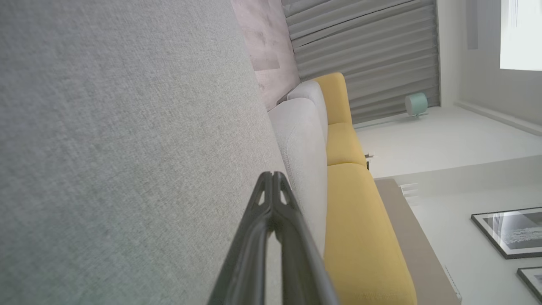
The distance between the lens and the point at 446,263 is 50 in.
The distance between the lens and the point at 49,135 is 3 in.
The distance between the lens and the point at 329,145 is 82 in.
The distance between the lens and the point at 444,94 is 120 in.
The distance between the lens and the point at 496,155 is 66 in.
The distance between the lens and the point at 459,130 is 90 in.
